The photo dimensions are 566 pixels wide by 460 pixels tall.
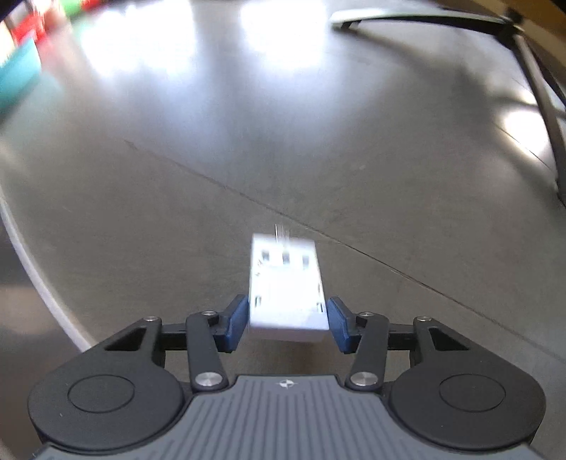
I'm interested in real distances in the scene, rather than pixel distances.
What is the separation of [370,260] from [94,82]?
0.51 meters

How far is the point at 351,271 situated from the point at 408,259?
4.9 cm

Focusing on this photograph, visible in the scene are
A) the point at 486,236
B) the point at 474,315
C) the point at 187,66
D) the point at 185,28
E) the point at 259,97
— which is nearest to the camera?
the point at 474,315

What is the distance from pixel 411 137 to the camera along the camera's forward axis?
0.24 metres

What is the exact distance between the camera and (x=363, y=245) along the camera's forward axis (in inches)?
7.81

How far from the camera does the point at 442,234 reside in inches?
7.87

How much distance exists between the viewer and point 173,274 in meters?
0.20

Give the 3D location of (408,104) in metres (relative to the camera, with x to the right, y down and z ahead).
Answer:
(0.143, -0.157, 0.258)

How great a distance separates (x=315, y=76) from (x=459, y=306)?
28.9 centimetres

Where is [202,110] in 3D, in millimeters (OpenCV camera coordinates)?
(-94, -142, 260)

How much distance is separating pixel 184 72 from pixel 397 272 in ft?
1.17

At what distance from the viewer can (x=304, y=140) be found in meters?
0.24

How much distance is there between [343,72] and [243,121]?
5.87 inches

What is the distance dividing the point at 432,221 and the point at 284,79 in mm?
228

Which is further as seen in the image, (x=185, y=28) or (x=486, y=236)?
(x=185, y=28)

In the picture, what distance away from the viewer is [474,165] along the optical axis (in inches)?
8.94

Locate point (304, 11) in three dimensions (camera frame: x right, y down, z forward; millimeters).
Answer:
(34, -429, 361)

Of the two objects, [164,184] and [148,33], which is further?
[148,33]

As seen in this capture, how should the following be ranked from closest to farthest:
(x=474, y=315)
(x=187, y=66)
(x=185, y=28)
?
(x=474, y=315) → (x=187, y=66) → (x=185, y=28)

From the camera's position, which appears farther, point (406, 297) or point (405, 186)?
point (405, 186)

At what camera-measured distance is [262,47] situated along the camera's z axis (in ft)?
1.01

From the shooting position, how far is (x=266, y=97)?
263 millimetres

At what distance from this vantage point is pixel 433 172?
8.75 inches
